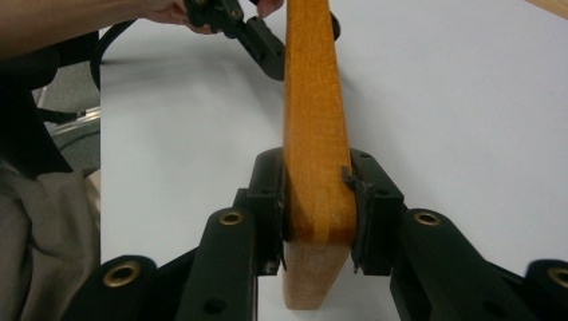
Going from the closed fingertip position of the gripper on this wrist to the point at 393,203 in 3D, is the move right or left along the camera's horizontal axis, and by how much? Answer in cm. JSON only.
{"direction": "right", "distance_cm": 1.9}

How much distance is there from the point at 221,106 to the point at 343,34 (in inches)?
6.84

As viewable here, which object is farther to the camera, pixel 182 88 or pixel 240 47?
pixel 240 47

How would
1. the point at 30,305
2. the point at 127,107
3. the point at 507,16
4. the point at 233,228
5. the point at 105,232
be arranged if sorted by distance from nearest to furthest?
the point at 233,228 < the point at 105,232 < the point at 30,305 < the point at 127,107 < the point at 507,16

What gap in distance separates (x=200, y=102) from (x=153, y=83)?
0.072m

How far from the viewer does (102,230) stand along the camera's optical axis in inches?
8.65

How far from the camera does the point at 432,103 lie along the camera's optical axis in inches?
10.36

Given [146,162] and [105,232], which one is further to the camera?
[146,162]

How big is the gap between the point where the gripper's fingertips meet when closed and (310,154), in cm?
2.3

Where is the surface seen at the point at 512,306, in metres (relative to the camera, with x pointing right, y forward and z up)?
(0.037, 0.047, -0.024)

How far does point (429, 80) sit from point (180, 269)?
29.1 cm

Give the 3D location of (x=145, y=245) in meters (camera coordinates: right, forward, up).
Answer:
(-0.100, 0.209, -0.062)

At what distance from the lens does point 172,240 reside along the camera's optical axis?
0.688 feet

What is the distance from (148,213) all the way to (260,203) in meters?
0.182

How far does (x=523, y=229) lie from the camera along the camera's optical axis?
0.618 feet

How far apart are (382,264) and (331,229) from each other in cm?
1.6

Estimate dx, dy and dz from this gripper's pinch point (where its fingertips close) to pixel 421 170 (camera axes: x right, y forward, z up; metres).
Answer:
(0.097, 0.110, -0.001)

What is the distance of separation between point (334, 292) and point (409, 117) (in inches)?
6.45

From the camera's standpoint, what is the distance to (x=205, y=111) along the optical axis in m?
0.288

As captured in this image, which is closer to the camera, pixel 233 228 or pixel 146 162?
pixel 233 228

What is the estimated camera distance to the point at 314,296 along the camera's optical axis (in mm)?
139

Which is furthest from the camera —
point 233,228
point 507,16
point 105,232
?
point 507,16

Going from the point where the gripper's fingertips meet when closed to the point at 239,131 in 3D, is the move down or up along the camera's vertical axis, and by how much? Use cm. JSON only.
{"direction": "up", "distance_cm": 3.3}

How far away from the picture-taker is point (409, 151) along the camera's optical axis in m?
0.235

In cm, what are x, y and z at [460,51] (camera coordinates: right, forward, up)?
(18.6, 30.4, 11.5)

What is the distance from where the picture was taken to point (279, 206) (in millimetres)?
76

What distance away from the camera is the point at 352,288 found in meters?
0.178
